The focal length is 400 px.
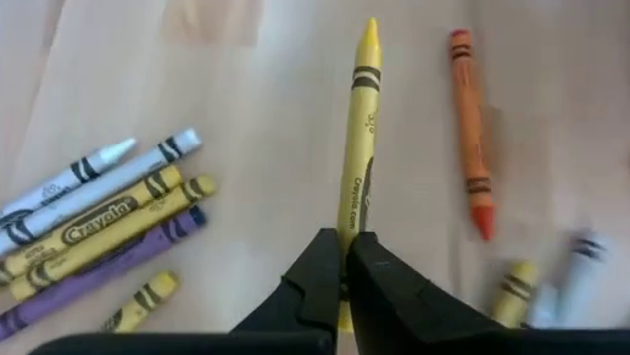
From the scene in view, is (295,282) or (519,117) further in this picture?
(519,117)

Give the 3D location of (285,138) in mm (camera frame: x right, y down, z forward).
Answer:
(-12, -16, 164)

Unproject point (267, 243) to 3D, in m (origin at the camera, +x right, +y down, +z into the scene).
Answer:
(-0.018, 0.025, 0.151)

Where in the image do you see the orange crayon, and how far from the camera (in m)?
[469,133], 0.167 m

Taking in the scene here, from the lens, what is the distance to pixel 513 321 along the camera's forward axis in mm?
143

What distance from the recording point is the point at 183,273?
146 millimetres

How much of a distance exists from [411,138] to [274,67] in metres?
0.07

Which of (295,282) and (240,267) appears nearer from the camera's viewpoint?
(295,282)

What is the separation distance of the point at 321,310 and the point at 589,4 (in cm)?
21.5

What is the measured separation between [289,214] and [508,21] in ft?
0.46

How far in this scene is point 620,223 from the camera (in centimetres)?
16.3

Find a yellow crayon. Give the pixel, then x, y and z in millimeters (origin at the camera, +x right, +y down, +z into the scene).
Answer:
(360, 151), at (12, -7, 108)

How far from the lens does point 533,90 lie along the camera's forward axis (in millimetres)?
178

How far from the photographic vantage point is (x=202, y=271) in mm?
146

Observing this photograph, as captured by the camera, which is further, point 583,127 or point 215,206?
point 583,127

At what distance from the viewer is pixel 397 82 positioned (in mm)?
175

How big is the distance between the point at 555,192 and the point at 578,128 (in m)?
0.03

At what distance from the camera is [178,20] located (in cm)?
17.6

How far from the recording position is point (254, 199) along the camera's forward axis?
0.510ft
